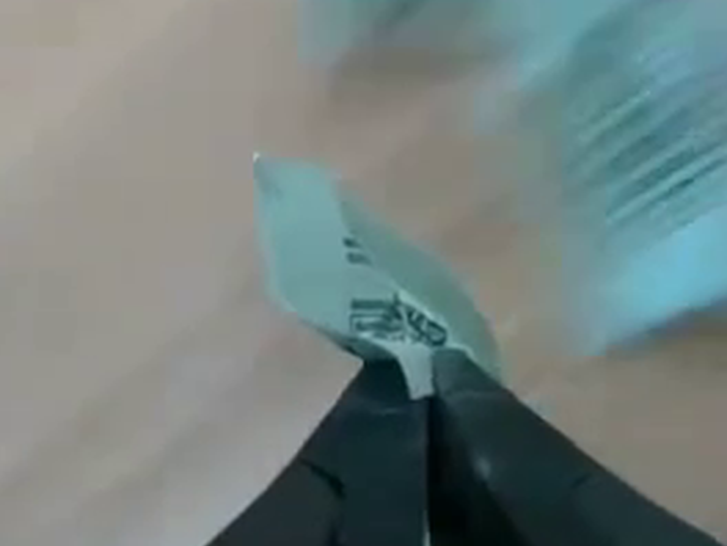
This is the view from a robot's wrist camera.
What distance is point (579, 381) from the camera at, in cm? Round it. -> About 15 cm
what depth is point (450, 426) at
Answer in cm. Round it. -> About 9 cm
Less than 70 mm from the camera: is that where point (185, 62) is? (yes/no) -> No
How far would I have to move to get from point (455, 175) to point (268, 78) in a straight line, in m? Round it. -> About 0.04 m
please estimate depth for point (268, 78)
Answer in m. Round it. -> About 0.16 m
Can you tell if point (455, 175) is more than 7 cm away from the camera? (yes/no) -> Yes
